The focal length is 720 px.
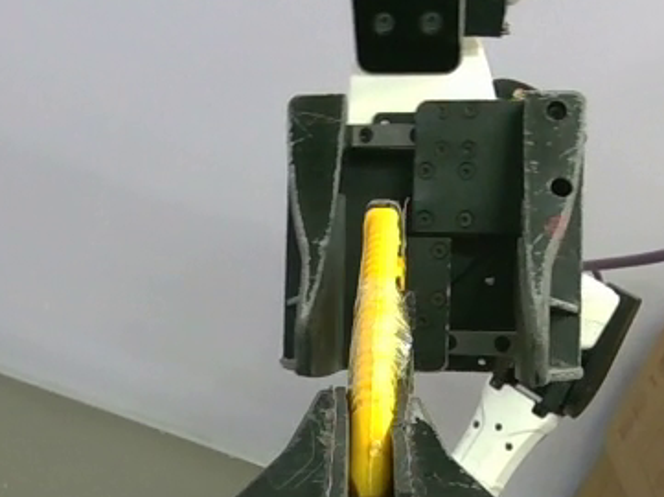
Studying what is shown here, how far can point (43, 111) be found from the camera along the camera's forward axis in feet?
2.894

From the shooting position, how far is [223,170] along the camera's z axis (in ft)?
2.855

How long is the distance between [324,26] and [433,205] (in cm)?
57.8

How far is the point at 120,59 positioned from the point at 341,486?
0.828 meters

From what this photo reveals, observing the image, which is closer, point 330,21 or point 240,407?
point 330,21

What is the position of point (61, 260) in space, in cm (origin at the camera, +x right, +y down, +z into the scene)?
(-34.7, 1.7, 94.4)

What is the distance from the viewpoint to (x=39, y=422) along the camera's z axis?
88.5cm

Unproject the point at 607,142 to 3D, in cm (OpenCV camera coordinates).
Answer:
(29.9, -11.4, 77.6)

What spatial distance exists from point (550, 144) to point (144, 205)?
72.2 cm

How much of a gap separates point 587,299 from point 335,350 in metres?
0.395

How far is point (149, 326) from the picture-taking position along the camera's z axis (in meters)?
0.957

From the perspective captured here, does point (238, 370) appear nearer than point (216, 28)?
No

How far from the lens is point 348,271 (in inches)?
9.89

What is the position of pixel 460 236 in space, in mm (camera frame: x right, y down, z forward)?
(48, -4, 267)

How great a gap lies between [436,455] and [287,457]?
2.2cm

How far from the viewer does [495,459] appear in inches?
23.96

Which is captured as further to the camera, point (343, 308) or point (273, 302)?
point (273, 302)

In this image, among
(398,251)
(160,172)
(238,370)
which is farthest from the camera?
(238,370)

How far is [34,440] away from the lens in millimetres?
852

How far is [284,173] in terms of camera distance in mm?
862

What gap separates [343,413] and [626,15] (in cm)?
72.6

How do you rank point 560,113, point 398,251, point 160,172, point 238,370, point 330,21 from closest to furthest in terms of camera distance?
point 398,251 → point 560,113 → point 330,21 → point 160,172 → point 238,370

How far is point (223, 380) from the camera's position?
38.16 inches
